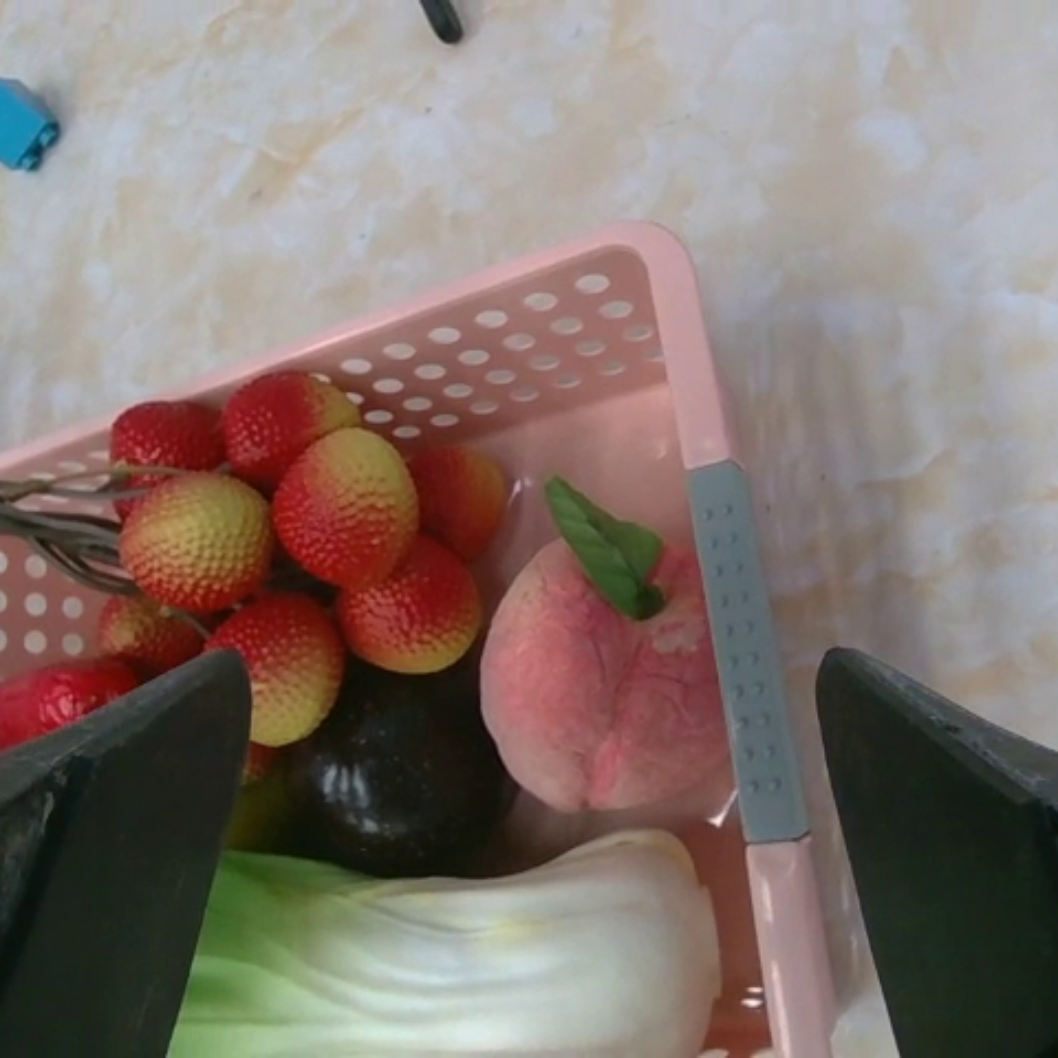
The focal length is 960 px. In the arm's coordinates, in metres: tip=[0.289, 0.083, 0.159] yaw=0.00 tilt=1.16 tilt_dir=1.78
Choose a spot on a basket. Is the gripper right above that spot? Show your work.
Basket: pixel (541, 362)
Where the gripper would land: (697, 702)
Error right in the image: about -0.046 m
Error up in the image: about 0.098 m
Image right, in the arm's axes = (cos(yaw), sin(yaw)) = (cos(0.00), sin(0.00)) = (1.000, 0.000)
Image up, in the arm's axes = (-sin(yaw), cos(yaw)) = (0.000, 1.000)
Move = error right * image right + error up * image up = -0.046 * (1.000, 0.000) + 0.098 * (0.000, 1.000) = (-0.046, 0.098) m
Target = tip + move = (0.289, 0.083) + (-0.046, 0.098) = (0.243, 0.181) m
Length of the move = sqrt((-0.046)^2 + 0.098^2) = 0.108 m
Lined up (within 0.02 m)? 0.108 >= 0.02, so no
